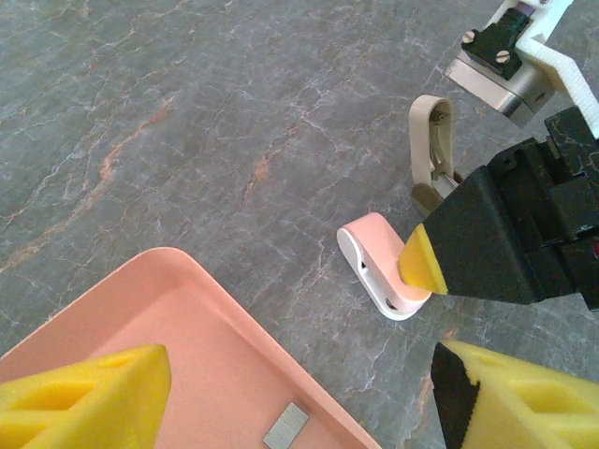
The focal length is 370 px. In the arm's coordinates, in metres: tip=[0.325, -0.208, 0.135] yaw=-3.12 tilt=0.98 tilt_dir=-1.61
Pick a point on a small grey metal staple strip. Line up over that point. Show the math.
Small grey metal staple strip: at (285, 426)
Going straight down, the gripper lands at: (286, 402)
Offset right in the image: about 0.001 m
Offset up in the image: about -0.012 m
Image right, in the arm's axes = (cos(yaw), sin(yaw)) = (cos(-3.12), sin(-3.12)) = (-1.000, -0.022)
Image up, in the arm's axes = (-sin(yaw), cos(yaw)) = (0.022, -1.000)
Move = offset right * image right + offset up * image up = 0.001 * (-1.000, -0.022) + (-0.012) * (0.022, -1.000) = (-0.001, 0.012) m
Target = tip + move = (0.325, -0.208) + (-0.001, 0.012) = (0.324, -0.196) m
Length of the move = sqrt((-0.001)^2 + 0.012^2) = 0.012 m
Lined up to begin with (within 0.02 m)? 0.012 < 0.02, so yes
